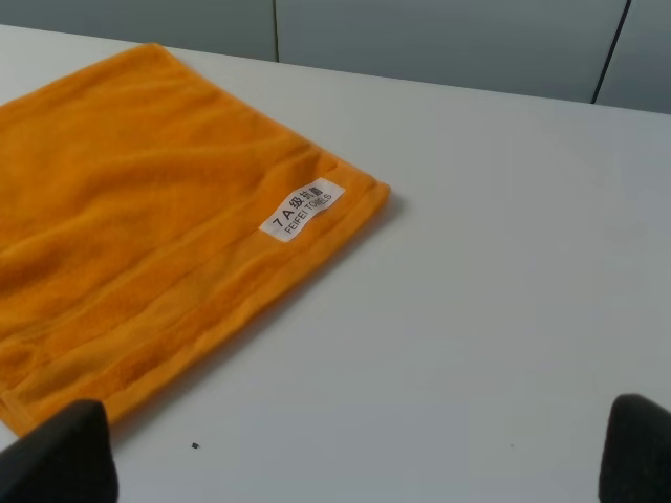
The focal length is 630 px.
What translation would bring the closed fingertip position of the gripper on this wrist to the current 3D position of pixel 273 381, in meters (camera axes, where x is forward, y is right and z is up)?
(0.296, -0.044, -0.052)

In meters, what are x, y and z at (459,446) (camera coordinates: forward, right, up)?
(0.388, 0.077, -0.117)

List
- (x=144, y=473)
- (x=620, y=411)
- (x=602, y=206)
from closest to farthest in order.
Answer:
(x=620, y=411) < (x=144, y=473) < (x=602, y=206)

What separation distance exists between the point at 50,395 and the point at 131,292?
0.287 feet

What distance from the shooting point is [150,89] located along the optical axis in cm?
61.8

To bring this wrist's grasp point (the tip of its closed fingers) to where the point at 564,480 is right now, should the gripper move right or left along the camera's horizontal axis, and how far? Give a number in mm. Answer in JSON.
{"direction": "right", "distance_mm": 132}

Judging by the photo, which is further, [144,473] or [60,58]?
[60,58]

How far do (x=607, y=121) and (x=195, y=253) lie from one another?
0.402 metres

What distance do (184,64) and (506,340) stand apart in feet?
1.412

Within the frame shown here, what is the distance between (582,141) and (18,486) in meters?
0.578

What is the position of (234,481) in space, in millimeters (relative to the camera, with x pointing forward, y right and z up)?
(373, -58, -132)

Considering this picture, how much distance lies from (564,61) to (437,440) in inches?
19.65

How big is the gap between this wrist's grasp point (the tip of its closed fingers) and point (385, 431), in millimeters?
287

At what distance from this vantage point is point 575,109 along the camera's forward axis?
2.006ft

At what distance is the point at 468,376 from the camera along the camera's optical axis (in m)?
0.419

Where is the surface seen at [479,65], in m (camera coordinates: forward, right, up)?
(0.739, 0.170, 0.221)

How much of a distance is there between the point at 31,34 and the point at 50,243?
0.332 m

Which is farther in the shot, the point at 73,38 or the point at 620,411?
the point at 73,38

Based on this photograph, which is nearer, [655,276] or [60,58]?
[655,276]

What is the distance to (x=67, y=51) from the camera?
668 millimetres

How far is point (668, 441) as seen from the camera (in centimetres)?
9.8

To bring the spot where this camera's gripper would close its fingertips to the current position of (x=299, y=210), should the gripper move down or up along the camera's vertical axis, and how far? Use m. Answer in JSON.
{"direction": "up", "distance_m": 0.068}

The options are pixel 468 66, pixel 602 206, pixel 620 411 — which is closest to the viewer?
pixel 620 411

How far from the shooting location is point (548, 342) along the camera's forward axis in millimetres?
438

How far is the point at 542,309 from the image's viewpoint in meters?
0.456

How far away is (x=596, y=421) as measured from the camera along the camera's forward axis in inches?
15.77

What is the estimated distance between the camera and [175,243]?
0.489m
